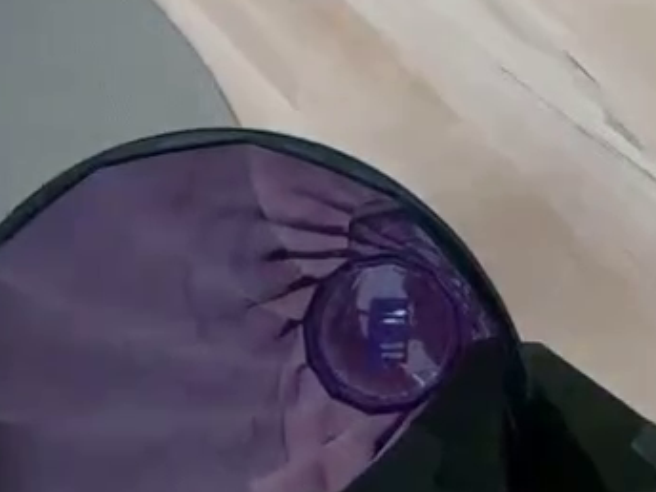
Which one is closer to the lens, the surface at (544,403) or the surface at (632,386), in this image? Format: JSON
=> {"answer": "surface at (544,403)"}
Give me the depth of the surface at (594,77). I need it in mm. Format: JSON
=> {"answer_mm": 216}
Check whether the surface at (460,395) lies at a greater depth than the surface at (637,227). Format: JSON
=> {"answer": false}
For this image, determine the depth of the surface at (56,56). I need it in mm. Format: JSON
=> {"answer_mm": 288}
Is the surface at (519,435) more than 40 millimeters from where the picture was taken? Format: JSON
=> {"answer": true}
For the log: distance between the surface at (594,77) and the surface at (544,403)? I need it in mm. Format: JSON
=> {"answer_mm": 176}
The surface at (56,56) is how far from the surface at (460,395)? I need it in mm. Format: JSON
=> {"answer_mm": 265}
